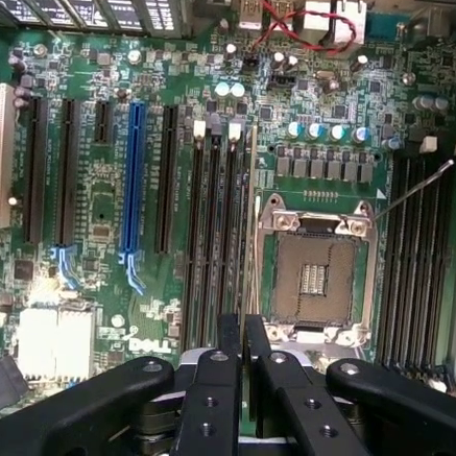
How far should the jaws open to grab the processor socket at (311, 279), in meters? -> Maybe 0.048 m.
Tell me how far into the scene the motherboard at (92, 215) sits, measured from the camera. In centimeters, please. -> It's about 25.5 cm away.
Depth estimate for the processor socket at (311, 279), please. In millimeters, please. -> I'd say 257 mm.
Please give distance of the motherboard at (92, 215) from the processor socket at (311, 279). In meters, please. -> Roughly 0.142 m in a straight line.
